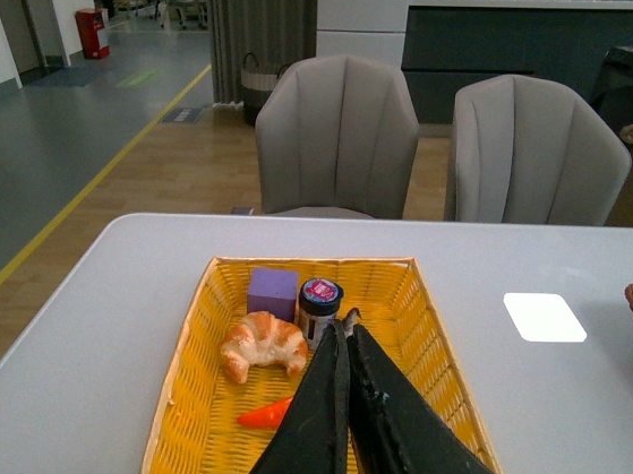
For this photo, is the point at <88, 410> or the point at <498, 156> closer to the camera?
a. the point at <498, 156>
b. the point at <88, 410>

b.

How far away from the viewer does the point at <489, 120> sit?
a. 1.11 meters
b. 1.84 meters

a.

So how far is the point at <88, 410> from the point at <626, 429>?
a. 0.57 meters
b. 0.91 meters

a.

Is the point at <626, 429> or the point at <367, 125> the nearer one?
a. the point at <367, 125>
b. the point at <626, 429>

b.

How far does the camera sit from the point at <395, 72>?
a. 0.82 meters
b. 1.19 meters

b.

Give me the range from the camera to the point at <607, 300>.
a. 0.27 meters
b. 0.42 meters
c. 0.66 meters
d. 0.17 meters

c.

